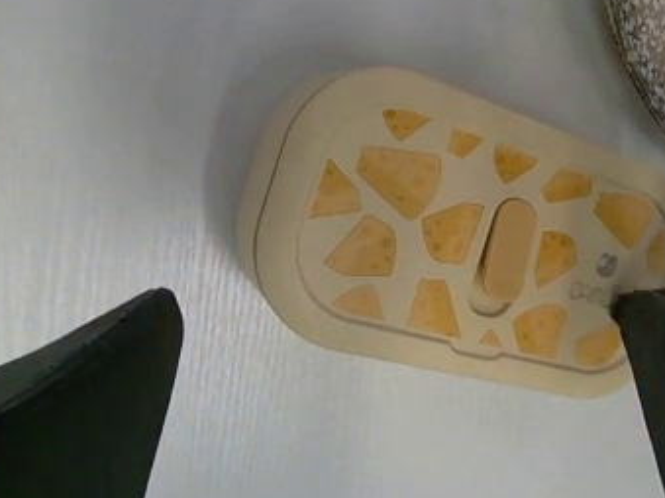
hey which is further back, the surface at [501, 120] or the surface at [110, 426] surface at [501, 120]
